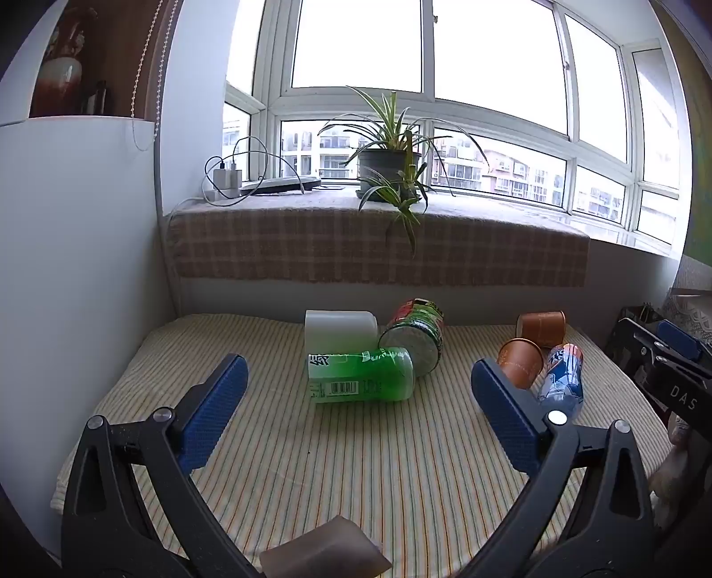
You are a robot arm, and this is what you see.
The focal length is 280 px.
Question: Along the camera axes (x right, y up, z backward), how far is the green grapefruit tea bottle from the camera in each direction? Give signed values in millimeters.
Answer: (26, -98, -283)

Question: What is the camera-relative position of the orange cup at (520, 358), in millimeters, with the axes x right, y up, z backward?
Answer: (205, -95, -292)

